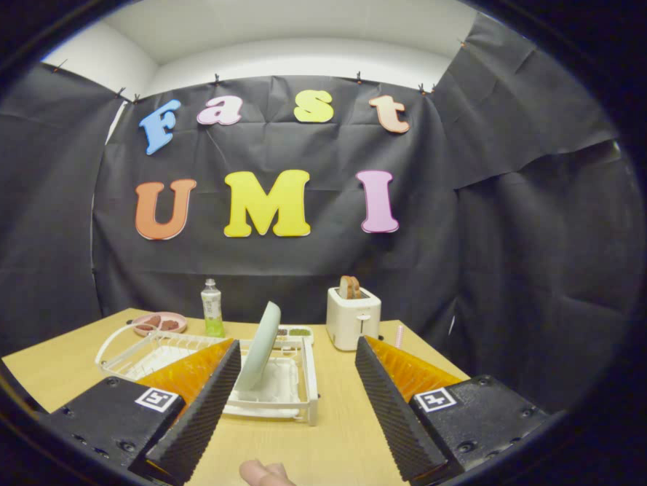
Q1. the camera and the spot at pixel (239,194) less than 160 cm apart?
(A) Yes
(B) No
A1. A

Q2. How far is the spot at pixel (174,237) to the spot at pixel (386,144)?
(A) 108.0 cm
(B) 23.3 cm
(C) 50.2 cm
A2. A

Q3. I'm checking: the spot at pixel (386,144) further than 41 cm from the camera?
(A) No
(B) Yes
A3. B

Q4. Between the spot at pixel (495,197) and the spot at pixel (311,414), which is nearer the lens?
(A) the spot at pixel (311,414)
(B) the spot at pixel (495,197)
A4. A

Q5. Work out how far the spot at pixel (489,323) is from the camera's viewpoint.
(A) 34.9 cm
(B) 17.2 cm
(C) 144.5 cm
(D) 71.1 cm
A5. D

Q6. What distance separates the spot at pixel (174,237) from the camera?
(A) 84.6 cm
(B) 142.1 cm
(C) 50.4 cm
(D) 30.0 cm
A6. A

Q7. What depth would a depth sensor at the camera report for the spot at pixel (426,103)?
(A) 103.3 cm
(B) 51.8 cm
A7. A

